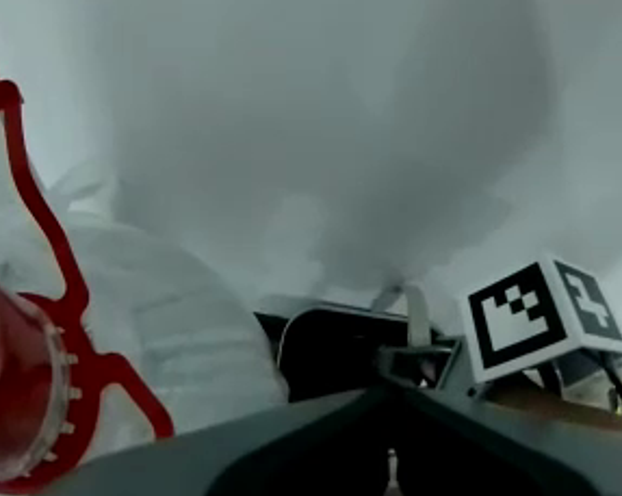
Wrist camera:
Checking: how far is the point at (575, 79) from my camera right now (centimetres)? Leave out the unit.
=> 12.4
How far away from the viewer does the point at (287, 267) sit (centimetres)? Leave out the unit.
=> 34.9
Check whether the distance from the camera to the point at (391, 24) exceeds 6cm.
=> yes
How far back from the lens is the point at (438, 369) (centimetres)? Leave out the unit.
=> 21.4
